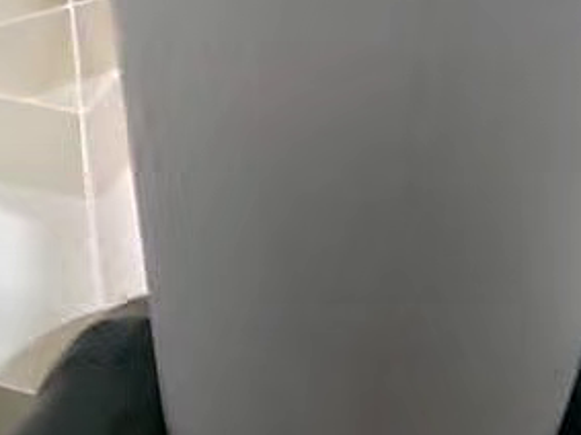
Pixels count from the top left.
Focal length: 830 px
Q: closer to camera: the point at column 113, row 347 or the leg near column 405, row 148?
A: The leg near column 405, row 148
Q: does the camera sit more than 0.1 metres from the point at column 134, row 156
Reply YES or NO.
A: NO
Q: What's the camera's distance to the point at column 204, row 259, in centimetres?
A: 5.8 centimetres
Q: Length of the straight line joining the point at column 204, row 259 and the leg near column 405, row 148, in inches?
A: 0.6 inches
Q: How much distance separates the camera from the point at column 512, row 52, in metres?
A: 0.052 metres
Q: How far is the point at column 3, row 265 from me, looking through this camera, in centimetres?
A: 23.7 centimetres
